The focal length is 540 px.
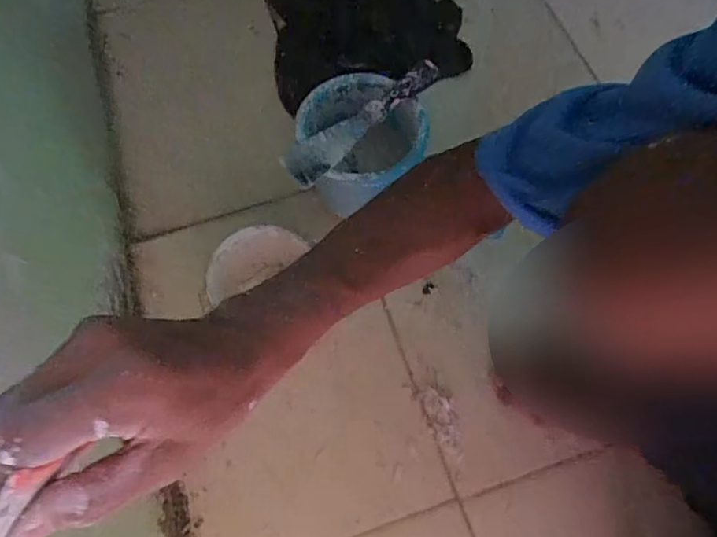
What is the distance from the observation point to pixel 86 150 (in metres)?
0.630

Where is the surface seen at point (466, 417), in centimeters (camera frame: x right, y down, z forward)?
(11.5, 15.9, 58.5)

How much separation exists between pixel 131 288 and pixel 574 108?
20.56 inches

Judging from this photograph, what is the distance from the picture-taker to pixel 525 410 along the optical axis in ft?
1.911

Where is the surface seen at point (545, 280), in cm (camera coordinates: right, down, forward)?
(19.9, 1.3, 58.9)

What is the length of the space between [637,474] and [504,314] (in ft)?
0.651

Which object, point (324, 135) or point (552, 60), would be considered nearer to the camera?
point (324, 135)

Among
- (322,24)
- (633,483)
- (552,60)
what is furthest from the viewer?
(552,60)

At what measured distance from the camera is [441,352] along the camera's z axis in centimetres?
60.2

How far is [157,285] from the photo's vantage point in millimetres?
647

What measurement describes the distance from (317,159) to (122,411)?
1.358ft

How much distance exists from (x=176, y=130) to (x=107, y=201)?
12.8 cm

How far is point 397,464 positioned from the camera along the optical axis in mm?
578

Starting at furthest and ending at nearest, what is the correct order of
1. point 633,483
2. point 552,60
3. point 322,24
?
point 552,60 → point 322,24 → point 633,483

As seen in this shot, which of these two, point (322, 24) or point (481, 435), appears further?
point (322, 24)

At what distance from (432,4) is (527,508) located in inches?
26.88

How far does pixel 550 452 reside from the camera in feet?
1.873

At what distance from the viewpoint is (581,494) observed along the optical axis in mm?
552

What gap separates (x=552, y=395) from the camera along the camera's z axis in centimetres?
58.1

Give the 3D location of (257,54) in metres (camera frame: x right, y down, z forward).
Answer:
(-0.154, -0.325, 0.812)

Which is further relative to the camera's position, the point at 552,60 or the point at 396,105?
the point at 552,60

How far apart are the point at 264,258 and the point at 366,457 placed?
0.243 m

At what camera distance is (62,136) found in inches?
23.82
